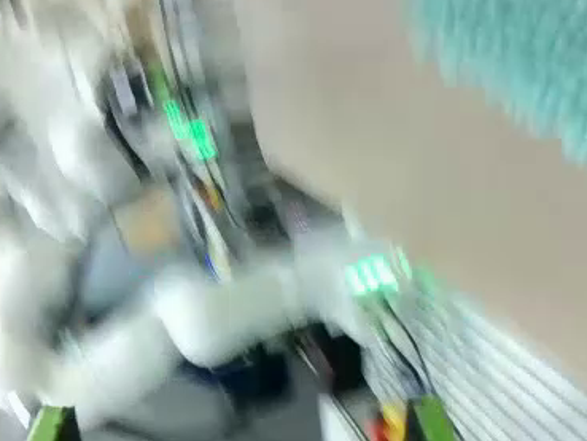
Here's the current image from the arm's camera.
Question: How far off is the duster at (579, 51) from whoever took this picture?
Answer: 28.2 cm

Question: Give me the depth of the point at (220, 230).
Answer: 255.0 cm

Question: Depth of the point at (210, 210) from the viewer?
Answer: 259.0 cm

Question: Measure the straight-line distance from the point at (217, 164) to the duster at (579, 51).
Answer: 216.6 cm

